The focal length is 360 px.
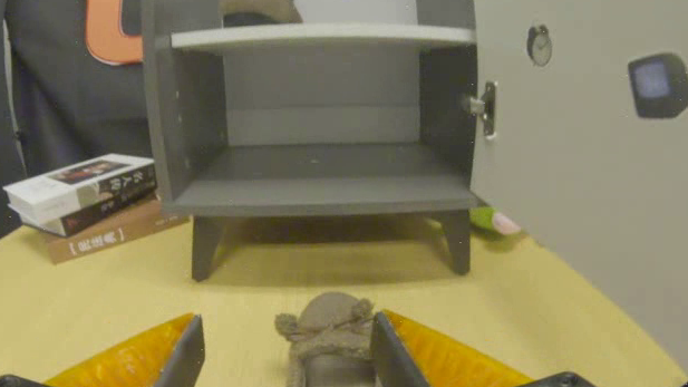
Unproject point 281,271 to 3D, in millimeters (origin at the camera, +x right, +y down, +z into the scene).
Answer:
(-78, 117, 451)

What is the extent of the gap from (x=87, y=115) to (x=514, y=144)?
907 mm

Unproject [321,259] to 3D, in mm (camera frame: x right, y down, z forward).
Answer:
(-28, 102, 481)

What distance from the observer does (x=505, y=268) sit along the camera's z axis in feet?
1.464

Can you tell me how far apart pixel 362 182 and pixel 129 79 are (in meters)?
0.651

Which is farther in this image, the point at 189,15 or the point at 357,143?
the point at 357,143

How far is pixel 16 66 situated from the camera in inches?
24.19

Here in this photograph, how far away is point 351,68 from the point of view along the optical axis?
1.924 ft

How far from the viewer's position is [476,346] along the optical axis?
309mm

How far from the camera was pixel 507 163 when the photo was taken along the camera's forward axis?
1.063 feet

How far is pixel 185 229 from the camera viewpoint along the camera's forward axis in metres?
0.565

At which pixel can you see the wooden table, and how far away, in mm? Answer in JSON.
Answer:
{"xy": [26, 306], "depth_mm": 297}

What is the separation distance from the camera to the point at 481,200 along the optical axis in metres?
0.385

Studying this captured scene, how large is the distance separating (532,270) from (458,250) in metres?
0.124

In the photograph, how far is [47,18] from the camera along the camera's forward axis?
58.5 cm

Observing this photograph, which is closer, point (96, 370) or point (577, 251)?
point (96, 370)

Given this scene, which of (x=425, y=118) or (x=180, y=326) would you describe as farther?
(x=425, y=118)

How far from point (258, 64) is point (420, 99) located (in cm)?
29.4
